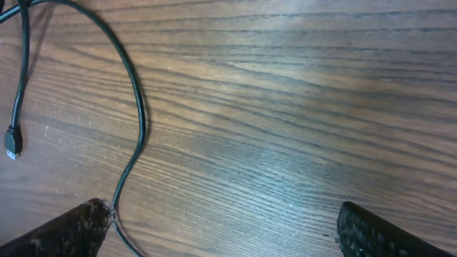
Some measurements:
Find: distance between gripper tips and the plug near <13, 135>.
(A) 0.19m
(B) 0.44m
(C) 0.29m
(C)
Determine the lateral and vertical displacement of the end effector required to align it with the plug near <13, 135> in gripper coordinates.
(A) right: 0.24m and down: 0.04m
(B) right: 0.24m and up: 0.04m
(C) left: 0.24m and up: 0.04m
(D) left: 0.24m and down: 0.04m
(D)
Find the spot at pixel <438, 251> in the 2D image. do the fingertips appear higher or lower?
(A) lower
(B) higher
(B)
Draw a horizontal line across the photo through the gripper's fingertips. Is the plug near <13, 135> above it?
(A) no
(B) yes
(B)
